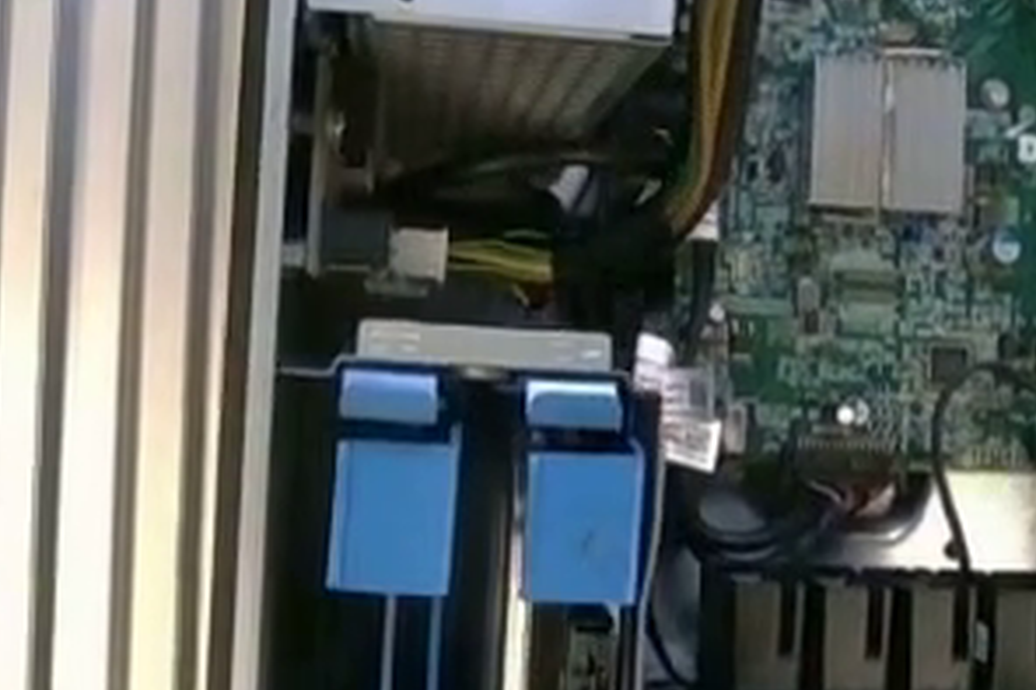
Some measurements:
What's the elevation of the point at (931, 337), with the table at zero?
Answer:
1.1 in
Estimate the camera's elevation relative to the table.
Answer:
15.6 in
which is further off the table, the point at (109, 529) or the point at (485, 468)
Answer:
The point at (485, 468)
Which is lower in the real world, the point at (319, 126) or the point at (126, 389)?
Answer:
The point at (126, 389)
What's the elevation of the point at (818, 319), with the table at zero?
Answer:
1.1 in
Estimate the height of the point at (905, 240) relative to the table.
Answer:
1.1 in
